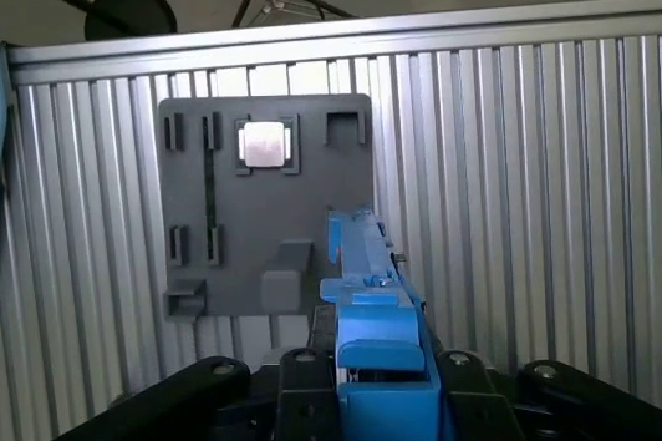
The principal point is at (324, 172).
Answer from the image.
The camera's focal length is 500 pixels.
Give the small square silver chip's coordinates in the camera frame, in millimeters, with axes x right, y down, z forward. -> -53, -27, 459
